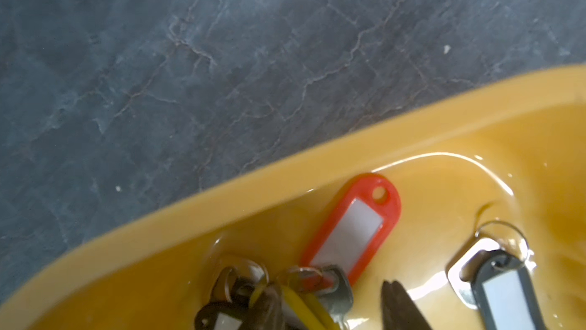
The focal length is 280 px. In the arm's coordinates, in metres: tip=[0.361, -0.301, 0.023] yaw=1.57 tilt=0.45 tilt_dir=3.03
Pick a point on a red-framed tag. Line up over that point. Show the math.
Red-framed tag: at (346, 242)
Where the gripper would land: (330, 280)
Error right in the image ~ 0.006 m
Error up in the image ~ 0.012 m
Image right, in the arm's axes = (cos(yaw), sin(yaw)) = (cos(1.57), sin(1.57)) = (0.001, 1.000)
Image up, in the arm's axes = (-sin(yaw), cos(yaw)) = (-1.000, 0.001)
Move = error right * image right + error up * image up = 0.006 * (0.001, 1.000) + 0.012 * (-1.000, 0.001) = (-0.012, 0.006) m
New position = tip + move = (0.361, -0.301) + (-0.012, 0.006) = (0.349, -0.295) m
Distance to move = sqrt((-0.012)**2 + 0.006**2) = 0.013 m
Lined up to begin with (within 0.02 m)? 0.013 < 0.02, so yes
